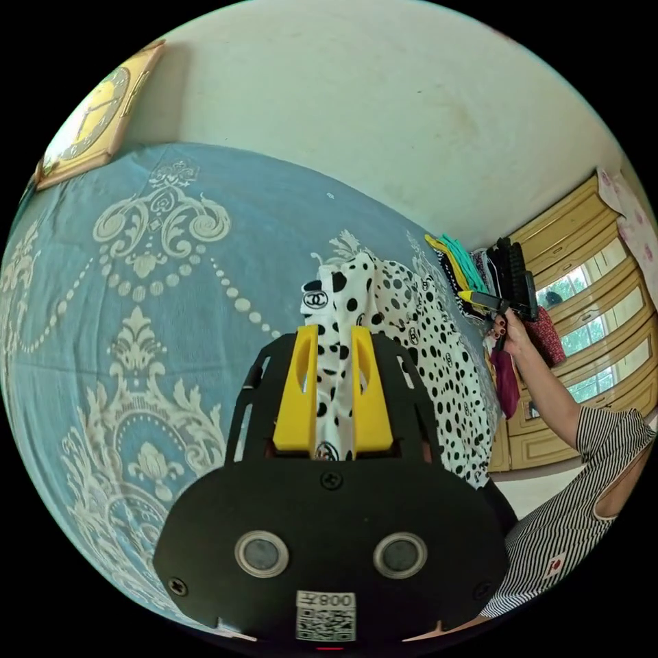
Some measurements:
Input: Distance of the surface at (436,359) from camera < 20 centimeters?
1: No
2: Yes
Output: 1
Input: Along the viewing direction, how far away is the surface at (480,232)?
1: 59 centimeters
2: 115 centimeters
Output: 2
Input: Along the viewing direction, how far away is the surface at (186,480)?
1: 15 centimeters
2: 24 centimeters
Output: 1
